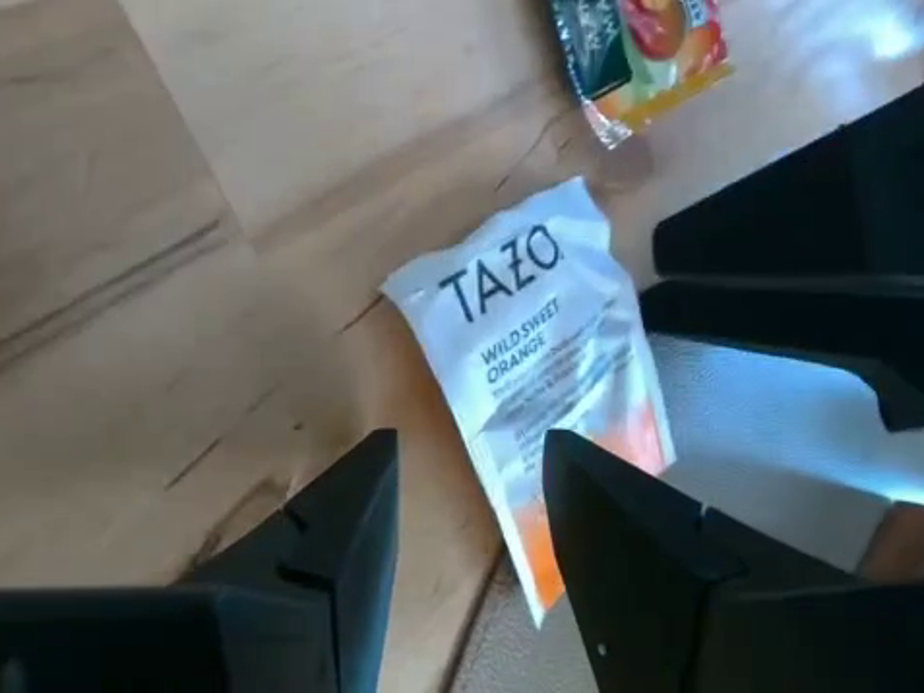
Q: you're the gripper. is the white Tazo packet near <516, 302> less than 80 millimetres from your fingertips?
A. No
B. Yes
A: B
